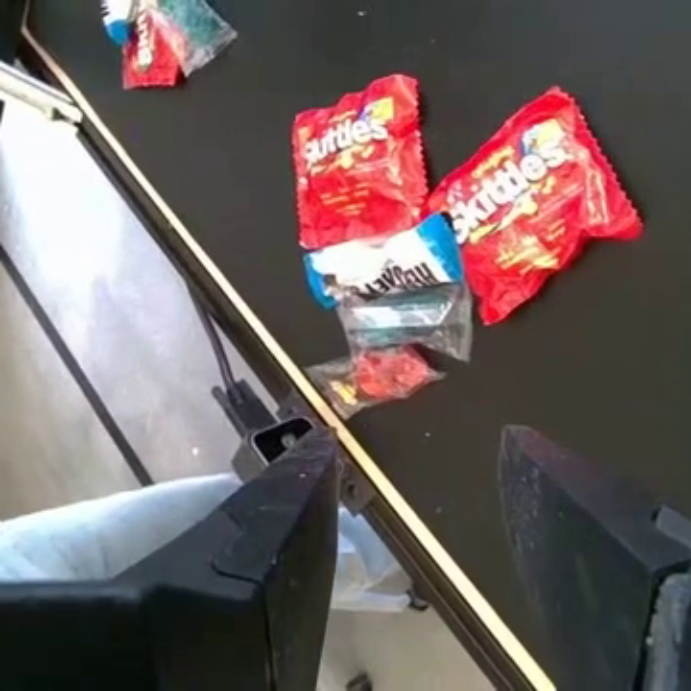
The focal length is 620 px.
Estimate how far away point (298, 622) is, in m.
0.071
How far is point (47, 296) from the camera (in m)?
2.282
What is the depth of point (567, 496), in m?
0.077
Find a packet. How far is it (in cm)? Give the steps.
Position in the image: (534, 198)
Edge pixels: (461, 244), (603, 156)
Size in pixels = √((603 - 461)² + (244 - 156)²) = 167 px
True size ≈ 6.5 cm
Depth = focal length × true size / size in pixels = 620 × 6.5 / 167 = 24.1 cm
